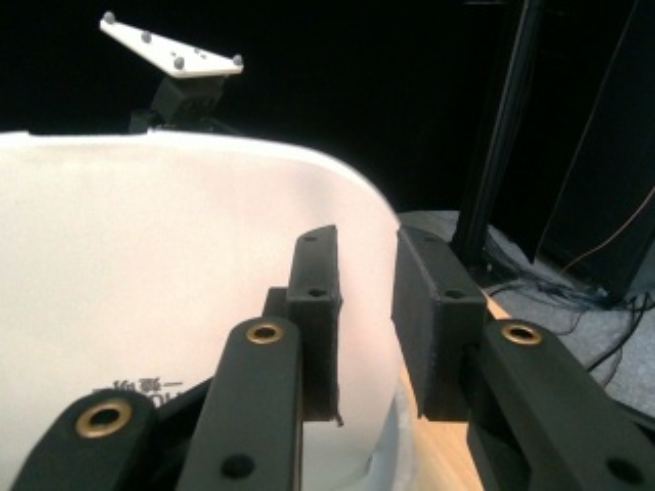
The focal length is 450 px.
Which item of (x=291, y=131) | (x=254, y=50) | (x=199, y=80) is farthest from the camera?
(x=291, y=131)

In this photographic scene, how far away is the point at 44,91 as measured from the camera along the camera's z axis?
1106 millimetres

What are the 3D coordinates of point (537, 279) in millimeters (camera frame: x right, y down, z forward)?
(777, 125, 1652)

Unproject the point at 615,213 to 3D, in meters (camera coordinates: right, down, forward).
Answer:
(0.932, -0.103, 1.443)

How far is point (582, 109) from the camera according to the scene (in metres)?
1.322

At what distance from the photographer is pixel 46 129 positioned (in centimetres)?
115.6

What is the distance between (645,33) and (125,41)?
1.492 m

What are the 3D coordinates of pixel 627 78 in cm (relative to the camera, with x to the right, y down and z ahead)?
(88.6, -49.3, 131.3)

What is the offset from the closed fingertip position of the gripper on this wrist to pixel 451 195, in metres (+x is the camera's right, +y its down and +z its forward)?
(0.488, -0.207, 1.672)

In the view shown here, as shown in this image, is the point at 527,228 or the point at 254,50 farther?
the point at 527,228

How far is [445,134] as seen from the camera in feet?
5.275

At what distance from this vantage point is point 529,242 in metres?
1.620

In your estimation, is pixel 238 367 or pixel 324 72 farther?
pixel 324 72

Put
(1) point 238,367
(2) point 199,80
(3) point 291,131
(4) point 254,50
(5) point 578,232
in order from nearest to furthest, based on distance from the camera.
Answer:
(1) point 238,367 → (2) point 199,80 → (4) point 254,50 → (3) point 291,131 → (5) point 578,232

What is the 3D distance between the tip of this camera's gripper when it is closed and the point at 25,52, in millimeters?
1282

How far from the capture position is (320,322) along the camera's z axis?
0.077 metres

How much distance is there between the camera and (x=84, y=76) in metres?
1.120

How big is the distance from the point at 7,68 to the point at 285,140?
73.7 centimetres

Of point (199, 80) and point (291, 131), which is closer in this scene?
point (199, 80)

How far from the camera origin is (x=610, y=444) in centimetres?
5.0

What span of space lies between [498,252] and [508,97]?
593 millimetres

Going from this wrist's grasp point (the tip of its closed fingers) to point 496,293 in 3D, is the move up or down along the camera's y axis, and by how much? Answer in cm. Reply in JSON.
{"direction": "down", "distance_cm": 17.1}

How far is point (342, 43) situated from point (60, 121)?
2.651 ft

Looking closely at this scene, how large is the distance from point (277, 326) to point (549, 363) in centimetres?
4.1

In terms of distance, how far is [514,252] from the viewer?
171.3 cm

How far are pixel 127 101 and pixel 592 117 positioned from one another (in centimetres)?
133.3

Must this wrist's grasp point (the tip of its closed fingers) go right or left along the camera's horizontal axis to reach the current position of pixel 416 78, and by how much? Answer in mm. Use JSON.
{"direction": "right", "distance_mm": 283}
